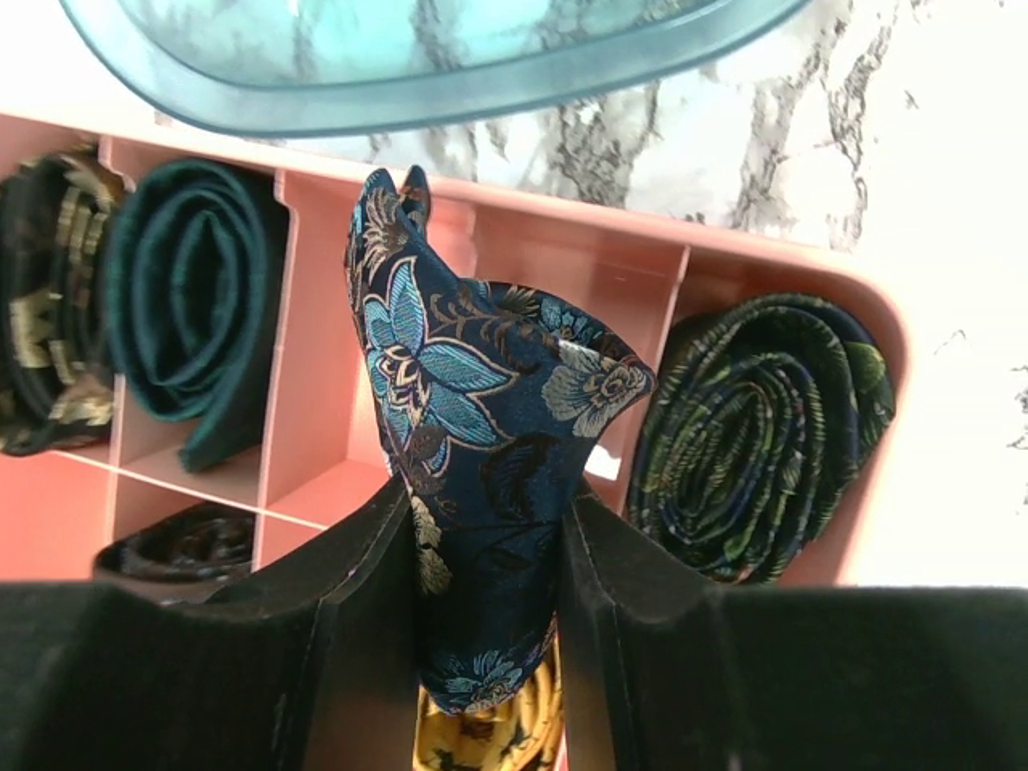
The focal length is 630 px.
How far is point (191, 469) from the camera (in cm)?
22.2
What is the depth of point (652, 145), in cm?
23.6
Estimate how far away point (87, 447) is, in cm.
23.4
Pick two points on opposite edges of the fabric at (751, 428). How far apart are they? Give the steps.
Actual span ≈ 5.8 cm
Edges: (660, 372), (846, 487)
Span in pixels = √((846 − 660)² + (487 − 372)²) = 219 px
